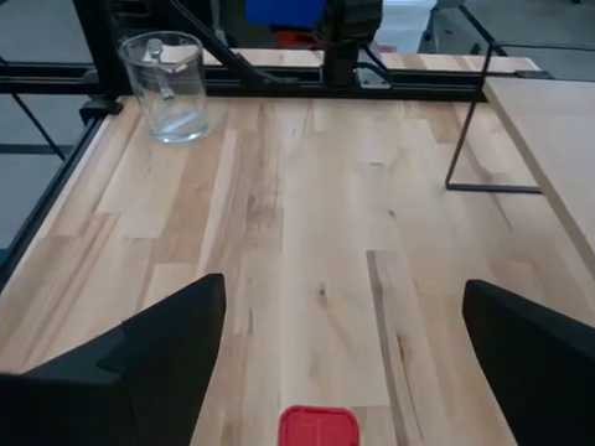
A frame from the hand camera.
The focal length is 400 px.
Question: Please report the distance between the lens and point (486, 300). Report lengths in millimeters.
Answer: 93

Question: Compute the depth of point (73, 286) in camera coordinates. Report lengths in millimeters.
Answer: 402

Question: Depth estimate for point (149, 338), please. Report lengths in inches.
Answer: 2.7

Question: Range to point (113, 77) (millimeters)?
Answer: 642

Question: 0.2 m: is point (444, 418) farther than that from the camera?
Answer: Yes.

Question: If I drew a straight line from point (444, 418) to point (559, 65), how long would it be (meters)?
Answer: 3.078

